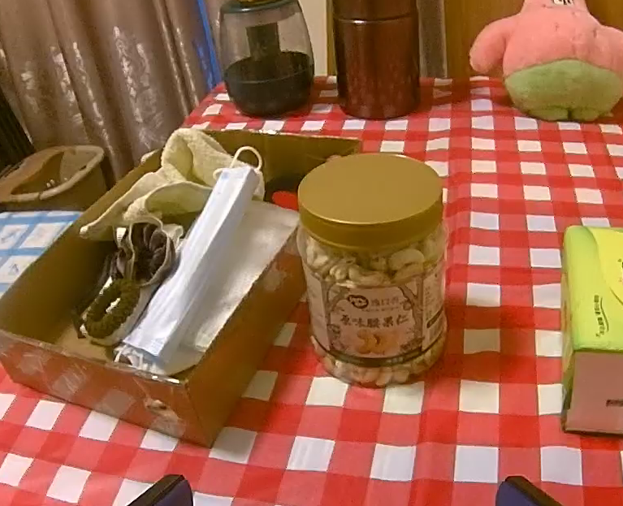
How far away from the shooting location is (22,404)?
44.5 cm

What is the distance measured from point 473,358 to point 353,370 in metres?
0.087

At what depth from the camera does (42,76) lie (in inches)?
82.23

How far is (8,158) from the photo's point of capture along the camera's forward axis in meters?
2.265

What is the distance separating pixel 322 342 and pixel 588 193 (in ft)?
1.108

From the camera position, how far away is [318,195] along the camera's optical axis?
381 mm

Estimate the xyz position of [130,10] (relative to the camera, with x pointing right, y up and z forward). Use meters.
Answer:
(-0.590, 0.804, 1.820)

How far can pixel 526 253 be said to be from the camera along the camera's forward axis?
0.512 metres

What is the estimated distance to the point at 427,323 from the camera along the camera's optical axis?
403 mm

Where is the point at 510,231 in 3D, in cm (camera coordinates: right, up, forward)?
(18.2, 2.2, 54.0)

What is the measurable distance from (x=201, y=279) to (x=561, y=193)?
0.367 metres

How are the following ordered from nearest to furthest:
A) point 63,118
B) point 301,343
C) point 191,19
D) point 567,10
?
point 301,343
point 567,10
point 191,19
point 63,118

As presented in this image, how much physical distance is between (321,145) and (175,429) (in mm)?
333

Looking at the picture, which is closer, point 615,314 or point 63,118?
point 615,314

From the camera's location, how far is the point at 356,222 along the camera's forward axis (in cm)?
35.2

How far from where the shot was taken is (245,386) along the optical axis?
16.96 inches

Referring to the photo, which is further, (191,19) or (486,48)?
(191,19)
